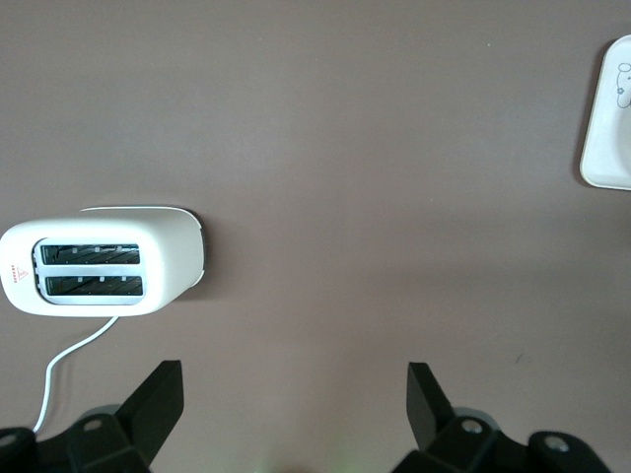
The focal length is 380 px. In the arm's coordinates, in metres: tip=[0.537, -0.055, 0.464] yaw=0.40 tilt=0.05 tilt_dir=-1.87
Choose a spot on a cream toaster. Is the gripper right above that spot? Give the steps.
Cream toaster: at (99, 268)
Going straight down, the gripper lands at: (322, 241)
Gap right in the image ≈ -0.292 m
Gap up in the image ≈ -0.015 m
Image right, in the arm's axes = (cos(yaw), sin(yaw)) = (cos(0.40), sin(0.40)) = (0.921, 0.389)
Image up, in the arm's axes = (-sin(yaw), cos(yaw)) = (-0.389, 0.921)
Move = gap right · image right + gap up · image up = -0.292 · (0.921, 0.389) + (-0.015) · (-0.389, 0.921) = (-0.263, -0.127) m
Target = tip + move = (0.537, -0.055) + (-0.263, -0.127) = (0.274, -0.182) m
Length of the move = √((-0.263)² + (-0.127)²) = 0.292 m
Lined up (within 0.02 m)? 0.292 ≥ 0.02, so no
